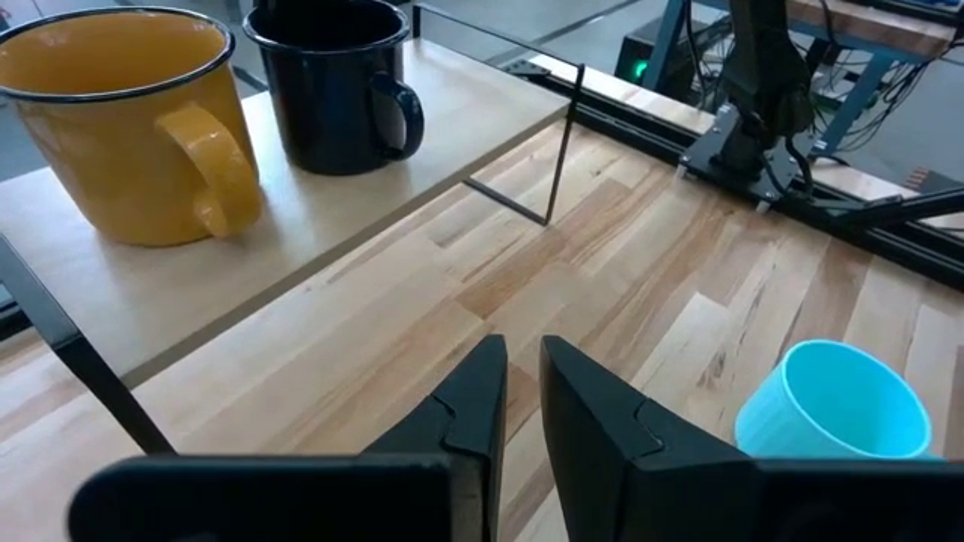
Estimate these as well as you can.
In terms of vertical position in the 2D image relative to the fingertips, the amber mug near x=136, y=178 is further up.
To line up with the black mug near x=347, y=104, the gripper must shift left.
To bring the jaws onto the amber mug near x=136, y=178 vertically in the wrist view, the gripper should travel 1.8 cm up.
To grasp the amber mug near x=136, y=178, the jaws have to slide left.
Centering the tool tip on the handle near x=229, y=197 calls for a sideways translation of 14.0 cm left.
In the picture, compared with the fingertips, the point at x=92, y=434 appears lower.
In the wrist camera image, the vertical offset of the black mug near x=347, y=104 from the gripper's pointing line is 5.2 cm up.
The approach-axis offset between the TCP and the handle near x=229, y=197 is 14.6 cm.
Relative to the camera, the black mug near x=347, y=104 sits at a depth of 31.0 cm.
